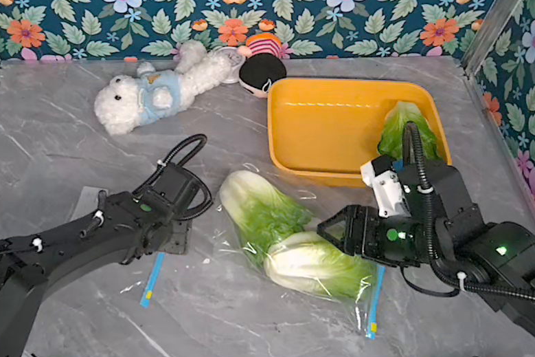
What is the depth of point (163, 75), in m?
1.081
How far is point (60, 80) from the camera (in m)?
1.206
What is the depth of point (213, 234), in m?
0.890
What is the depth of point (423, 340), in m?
0.829
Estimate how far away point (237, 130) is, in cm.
110.1
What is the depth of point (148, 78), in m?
1.075
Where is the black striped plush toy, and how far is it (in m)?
(262, 63), 1.134 m
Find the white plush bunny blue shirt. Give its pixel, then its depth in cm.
(122, 104), 104.0 cm
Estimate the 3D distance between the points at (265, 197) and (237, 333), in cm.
23.1
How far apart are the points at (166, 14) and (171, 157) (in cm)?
51.0
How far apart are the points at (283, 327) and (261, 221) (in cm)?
17.7
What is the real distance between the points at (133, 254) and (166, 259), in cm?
30.0
